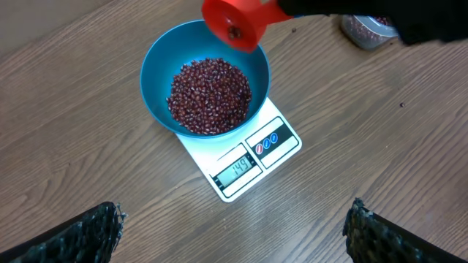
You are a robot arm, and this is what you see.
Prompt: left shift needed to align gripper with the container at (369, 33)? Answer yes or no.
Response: No

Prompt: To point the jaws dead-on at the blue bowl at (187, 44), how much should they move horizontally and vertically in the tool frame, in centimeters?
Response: Left by 7.0 cm and up by 3.5 cm

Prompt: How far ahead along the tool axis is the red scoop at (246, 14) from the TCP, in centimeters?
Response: Approx. 15.1 cm

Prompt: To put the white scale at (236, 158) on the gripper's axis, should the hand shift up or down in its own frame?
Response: Down

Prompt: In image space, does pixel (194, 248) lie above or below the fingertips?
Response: Below

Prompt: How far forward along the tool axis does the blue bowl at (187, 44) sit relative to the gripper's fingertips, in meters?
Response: Approx. 0.299 m

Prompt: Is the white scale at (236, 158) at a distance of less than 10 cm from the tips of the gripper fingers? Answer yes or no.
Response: No

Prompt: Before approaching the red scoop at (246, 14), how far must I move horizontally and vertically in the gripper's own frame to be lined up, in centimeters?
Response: Right by 1.0 cm and up by 7.3 cm

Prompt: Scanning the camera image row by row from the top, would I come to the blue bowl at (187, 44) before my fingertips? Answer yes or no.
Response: Yes

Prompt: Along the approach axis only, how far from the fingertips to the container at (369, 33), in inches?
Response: Approx. 13.4 in

